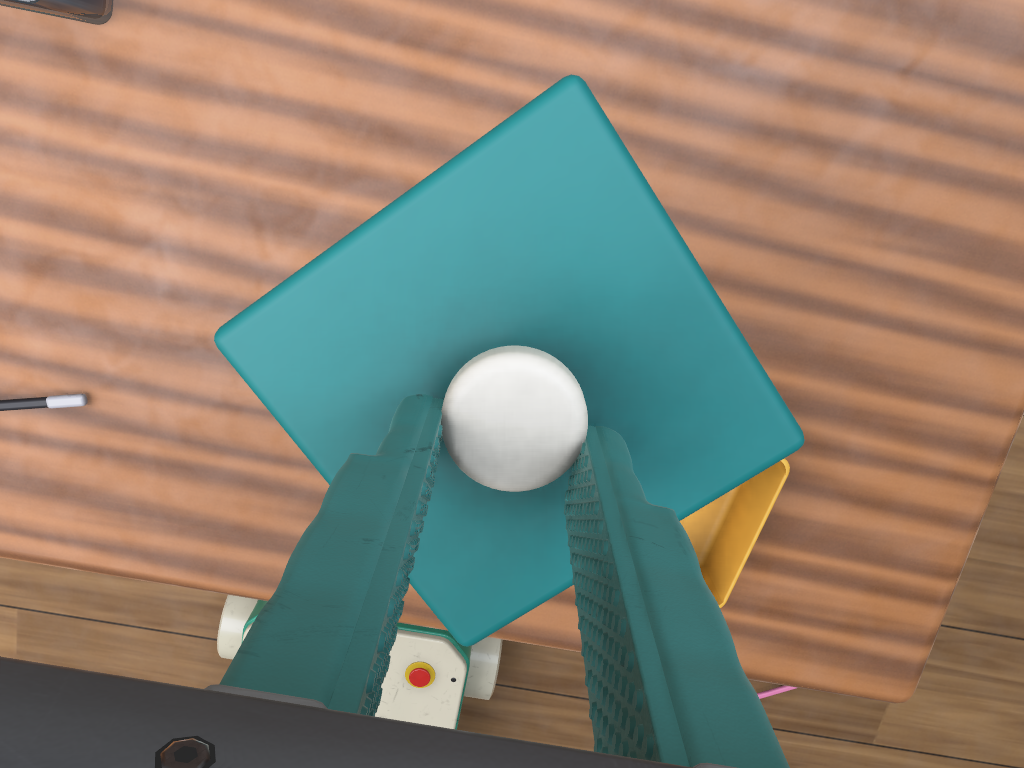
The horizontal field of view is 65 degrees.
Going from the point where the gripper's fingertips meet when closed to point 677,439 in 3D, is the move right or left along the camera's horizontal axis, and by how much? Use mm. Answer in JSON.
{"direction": "right", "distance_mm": 48}

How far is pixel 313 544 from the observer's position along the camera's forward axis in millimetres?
122

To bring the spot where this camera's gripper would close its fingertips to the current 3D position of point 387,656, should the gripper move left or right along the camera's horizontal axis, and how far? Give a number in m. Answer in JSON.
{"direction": "left", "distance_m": 0.018}

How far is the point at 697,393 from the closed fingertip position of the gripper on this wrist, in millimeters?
55

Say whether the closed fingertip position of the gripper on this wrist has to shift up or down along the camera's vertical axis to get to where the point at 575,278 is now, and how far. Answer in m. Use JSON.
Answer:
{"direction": "up", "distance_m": 0.046}

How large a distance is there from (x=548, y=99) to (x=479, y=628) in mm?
151

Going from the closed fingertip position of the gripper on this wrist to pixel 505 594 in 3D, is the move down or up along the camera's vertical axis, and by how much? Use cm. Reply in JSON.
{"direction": "down", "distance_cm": 4.4}

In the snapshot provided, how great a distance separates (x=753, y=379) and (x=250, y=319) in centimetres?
13.6

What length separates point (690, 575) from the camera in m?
0.14

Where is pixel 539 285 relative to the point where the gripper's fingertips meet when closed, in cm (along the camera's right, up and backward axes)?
(0.9, 4.4, -0.2)

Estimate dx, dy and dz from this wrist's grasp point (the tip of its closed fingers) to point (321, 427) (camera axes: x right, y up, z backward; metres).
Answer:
(-0.051, 0.006, -0.013)

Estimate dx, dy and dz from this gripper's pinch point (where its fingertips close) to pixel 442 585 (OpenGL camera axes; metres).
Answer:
(-0.019, -0.041, -0.027)

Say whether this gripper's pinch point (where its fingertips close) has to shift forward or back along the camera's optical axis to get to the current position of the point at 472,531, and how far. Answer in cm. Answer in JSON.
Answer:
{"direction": "forward", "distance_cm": 2.2}

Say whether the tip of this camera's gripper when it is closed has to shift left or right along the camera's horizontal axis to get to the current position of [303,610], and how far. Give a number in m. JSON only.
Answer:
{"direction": "left", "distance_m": 0.026}

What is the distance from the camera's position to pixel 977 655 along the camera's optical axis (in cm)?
150.1

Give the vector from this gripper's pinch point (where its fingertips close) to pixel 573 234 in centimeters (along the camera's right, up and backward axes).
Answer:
(1.7, 5.7, 0.2)

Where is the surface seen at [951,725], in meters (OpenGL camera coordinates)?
(0.852, -0.662, -1.546)

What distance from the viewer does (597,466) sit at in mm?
178

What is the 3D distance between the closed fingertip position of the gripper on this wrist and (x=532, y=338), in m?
0.03

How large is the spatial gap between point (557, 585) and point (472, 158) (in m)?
0.12
